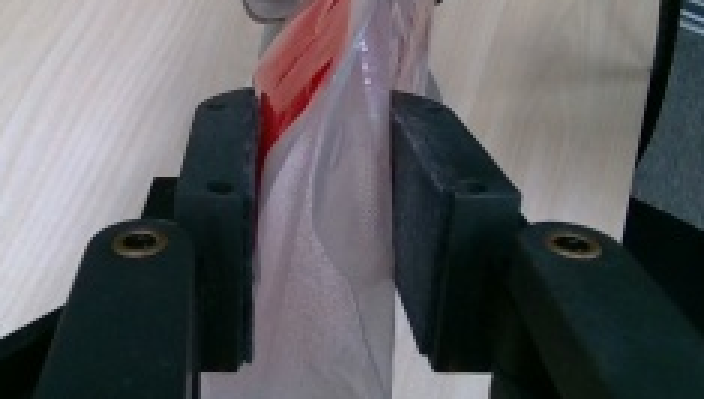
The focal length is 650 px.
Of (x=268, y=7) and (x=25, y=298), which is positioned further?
(x=25, y=298)

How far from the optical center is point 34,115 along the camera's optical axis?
1.203 ft

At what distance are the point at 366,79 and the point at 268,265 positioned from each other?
3.4 cm

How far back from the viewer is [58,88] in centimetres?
37.5

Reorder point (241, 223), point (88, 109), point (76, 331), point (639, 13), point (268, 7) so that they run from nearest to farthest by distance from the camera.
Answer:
point (76, 331) < point (241, 223) < point (268, 7) < point (88, 109) < point (639, 13)

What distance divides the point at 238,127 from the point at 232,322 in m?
0.030

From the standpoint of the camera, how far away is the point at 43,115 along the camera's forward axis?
0.368 m

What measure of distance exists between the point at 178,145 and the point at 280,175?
0.971 ft

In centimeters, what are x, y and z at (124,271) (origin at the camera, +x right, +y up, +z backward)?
(-2.5, -0.8, -7.0)

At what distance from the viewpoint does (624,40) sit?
472 millimetres

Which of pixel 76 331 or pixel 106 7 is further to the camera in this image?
pixel 106 7

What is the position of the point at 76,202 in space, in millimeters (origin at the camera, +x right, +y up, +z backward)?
(-156, -2, -354)

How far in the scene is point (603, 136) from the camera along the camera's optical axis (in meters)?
0.440

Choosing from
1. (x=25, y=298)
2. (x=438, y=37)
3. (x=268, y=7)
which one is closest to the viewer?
(x=268, y=7)

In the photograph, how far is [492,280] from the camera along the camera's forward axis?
3.47 inches

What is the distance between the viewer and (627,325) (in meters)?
0.067

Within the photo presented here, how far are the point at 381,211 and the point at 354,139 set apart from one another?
12 millimetres

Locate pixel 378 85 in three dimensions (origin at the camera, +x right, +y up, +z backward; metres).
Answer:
(0.004, 0.019, -0.108)

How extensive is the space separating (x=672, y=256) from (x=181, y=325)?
503 millimetres

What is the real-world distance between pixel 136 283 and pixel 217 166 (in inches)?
0.97

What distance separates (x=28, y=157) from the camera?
0.357 m

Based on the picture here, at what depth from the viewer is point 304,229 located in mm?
97

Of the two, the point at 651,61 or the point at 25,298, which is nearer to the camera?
the point at 25,298
